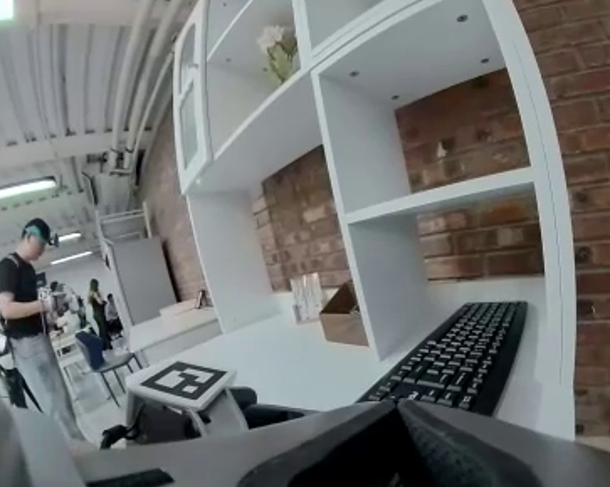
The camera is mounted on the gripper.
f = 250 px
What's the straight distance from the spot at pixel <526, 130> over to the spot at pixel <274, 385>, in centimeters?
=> Best guess: 55.1 cm.
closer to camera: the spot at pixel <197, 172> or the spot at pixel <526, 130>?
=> Should be the spot at pixel <526, 130>.
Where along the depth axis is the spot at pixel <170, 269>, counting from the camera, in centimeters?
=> It's roughly 292.1 cm from the lens.
